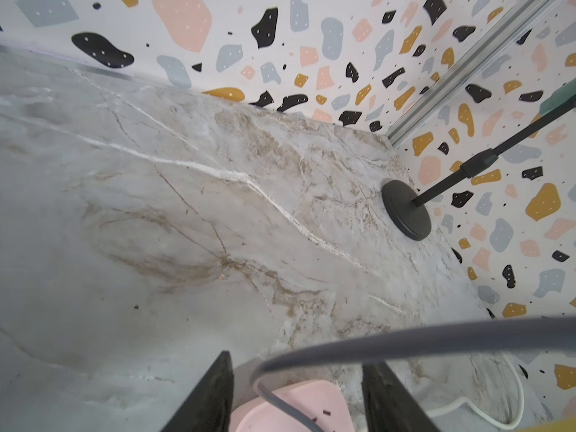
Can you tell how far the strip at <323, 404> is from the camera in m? Depth: 0.172 meters.
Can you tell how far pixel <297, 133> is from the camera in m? Depth: 0.385 meters.
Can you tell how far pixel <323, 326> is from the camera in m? Depth: 0.240 meters.
